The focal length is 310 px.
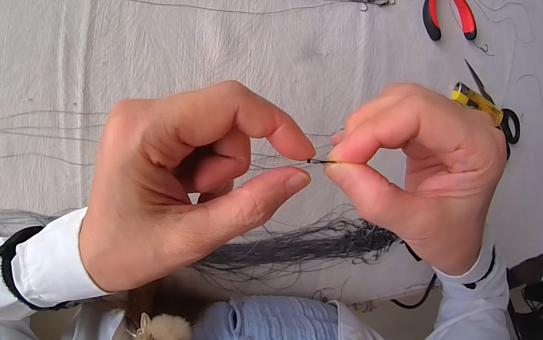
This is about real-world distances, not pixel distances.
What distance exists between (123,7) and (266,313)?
26.5 centimetres

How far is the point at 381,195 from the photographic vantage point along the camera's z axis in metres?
0.12

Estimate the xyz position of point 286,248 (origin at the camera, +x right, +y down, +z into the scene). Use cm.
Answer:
(1.4, 7.0, 27.5)

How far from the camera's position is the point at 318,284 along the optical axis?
0.29m

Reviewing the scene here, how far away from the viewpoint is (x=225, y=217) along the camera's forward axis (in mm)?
115

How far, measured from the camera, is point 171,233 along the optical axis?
112 mm

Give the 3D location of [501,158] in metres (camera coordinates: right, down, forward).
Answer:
(0.099, -0.003, 0.108)

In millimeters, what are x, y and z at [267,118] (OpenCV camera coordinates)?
(-2, -19, 111)

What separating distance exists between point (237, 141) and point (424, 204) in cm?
8.3

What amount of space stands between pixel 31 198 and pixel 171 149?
0.703ft

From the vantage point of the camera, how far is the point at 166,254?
11.3cm

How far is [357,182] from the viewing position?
124 millimetres

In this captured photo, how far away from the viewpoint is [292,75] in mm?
242

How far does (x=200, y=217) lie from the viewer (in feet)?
0.38

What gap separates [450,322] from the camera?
0.820 feet
